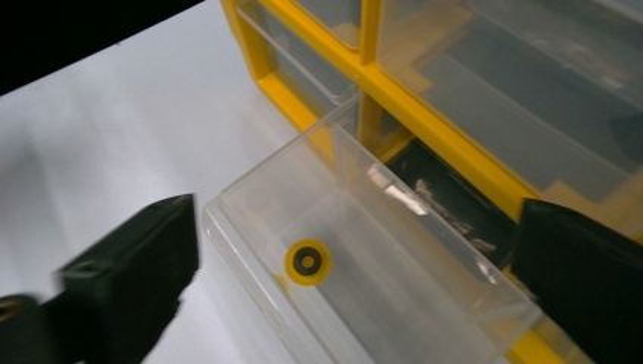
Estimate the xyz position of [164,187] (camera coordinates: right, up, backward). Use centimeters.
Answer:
(-13.0, -0.5, -27.4)

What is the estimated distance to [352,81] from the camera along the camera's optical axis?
6.64 inches

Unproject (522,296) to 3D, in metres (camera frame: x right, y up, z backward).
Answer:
(0.077, -0.044, -0.125)

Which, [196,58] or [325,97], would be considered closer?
[325,97]

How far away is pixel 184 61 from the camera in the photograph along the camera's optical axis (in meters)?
0.340

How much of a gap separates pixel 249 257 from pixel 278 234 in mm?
112

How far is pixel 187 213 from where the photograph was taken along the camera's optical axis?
78 millimetres

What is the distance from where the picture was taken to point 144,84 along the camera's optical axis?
330 millimetres

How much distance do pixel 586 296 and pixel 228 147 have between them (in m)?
0.264

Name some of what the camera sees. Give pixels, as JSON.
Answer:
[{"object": "pulled-out clear drawer", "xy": [364, 266]}]

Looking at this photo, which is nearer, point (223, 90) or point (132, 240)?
point (132, 240)

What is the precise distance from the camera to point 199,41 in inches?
13.90

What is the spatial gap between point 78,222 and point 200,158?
0.357 ft

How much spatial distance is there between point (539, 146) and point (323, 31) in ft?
0.375

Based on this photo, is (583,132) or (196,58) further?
(196,58)

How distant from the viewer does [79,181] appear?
28.3cm

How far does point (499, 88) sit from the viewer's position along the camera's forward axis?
0.109 metres

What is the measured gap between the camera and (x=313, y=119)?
0.262 meters
